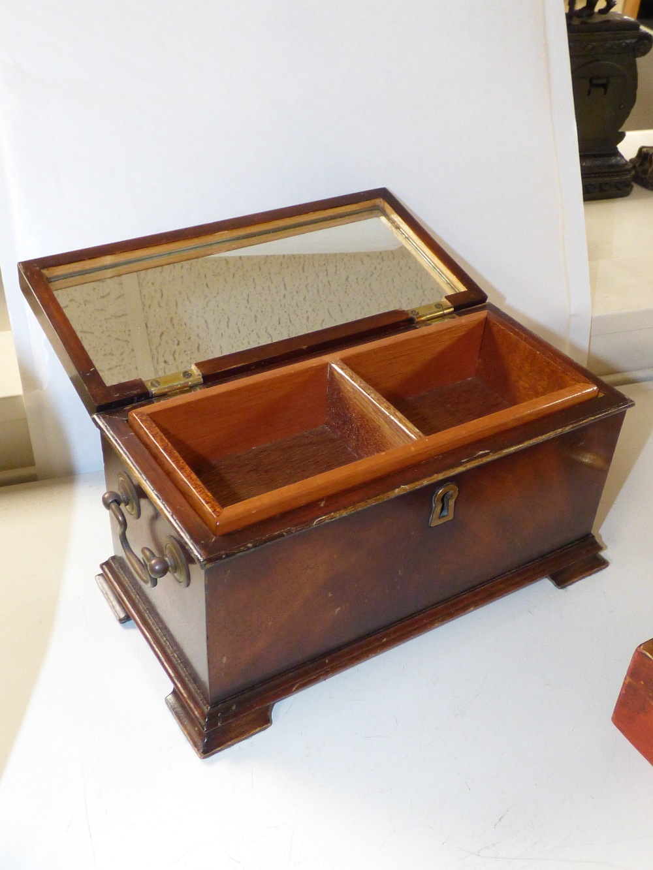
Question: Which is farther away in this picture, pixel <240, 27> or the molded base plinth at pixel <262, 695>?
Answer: Pixel <240, 27>.

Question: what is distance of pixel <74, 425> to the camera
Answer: Roughly 0.782 m.

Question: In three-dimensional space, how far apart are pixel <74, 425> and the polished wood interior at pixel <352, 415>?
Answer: Roughly 0.183 m.

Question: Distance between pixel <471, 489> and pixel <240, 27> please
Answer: Roughly 0.300 m.

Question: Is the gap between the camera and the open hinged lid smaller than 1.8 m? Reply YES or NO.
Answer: YES.

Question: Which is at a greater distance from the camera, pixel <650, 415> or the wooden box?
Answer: Pixel <650, 415>.

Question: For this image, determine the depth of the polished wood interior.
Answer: Roughly 0.693 m.

